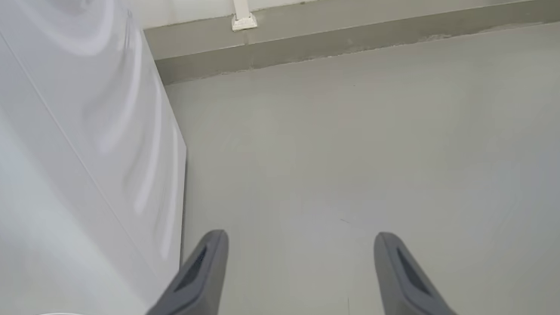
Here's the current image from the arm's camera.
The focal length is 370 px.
Input: Which is farther away in this picture, point 475,273 or point 398,162?
Output: Point 398,162
Input: Which is farther away in this picture, point 557,79 or point 365,227?
Output: Point 557,79
Input: Please give distance of point 398,162 from point 388,32. In millimetres, please. No need to be exact. Write numbers in words.
Output: Four hundred seventy-seven millimetres
Input: Let me know the depth of point 388,32. In millimetres, please. No need to be exact. Write numbers in words.
Output: Nine hundred ninety-six millimetres
Input: Give me the range from the camera to point 520,20. In millimetres, please. No need to be exact. Write numbers in words.
Output: One thousand eleven millimetres
Input: What's the camera depth reading for point 218,50? In millimetres, please. No need to be exact. Write numbers in words.
Output: Nine hundred sixty-nine millimetres
Input: What distance is there between point 475,273 and point 365,227? In millimetres, please. No need to be exact. Write numbers in words.
Output: One hundred sixty-three millimetres
